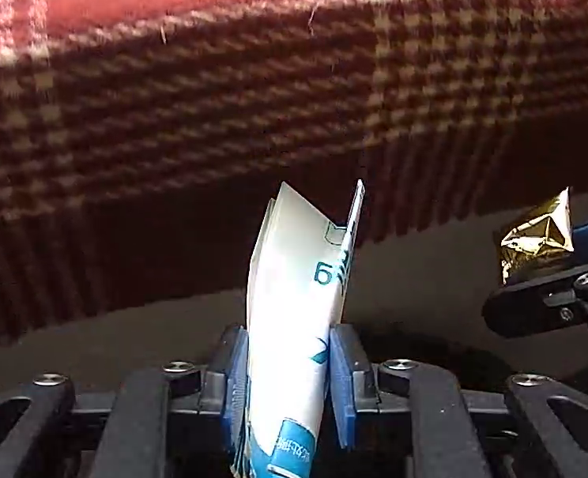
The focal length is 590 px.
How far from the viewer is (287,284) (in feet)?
0.515

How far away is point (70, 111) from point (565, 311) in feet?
0.586

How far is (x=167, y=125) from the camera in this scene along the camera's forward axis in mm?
213

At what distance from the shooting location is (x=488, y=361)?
40.9 centimetres

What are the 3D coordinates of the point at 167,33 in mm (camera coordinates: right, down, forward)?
(-44, -71, 193)

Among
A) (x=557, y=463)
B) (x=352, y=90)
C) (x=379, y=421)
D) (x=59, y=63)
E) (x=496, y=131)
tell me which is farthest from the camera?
(x=496, y=131)

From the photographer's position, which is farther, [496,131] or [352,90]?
[496,131]

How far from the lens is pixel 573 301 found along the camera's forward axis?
0.549ft

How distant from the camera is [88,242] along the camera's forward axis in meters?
0.239

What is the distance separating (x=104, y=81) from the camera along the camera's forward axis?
0.192 m

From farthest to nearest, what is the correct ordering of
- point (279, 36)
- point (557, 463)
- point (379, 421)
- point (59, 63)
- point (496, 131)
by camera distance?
1. point (496, 131)
2. point (279, 36)
3. point (59, 63)
4. point (379, 421)
5. point (557, 463)

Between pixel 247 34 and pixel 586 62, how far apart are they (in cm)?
17.6

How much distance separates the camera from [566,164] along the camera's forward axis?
0.316 metres

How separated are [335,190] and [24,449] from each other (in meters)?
0.212

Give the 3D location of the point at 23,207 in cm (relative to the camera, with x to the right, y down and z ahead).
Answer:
(-10.6, -1.1, 21.4)

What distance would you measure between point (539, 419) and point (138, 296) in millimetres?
221

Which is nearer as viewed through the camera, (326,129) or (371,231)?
(326,129)

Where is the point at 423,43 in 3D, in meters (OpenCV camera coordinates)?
(0.053, -0.079, 0.226)

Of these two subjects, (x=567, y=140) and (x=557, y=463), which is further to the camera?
(x=567, y=140)

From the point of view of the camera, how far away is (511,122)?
276 mm

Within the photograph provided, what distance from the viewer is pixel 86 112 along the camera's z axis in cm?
19.6

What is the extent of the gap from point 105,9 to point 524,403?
0.182 metres

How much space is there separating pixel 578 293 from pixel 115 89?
167 millimetres
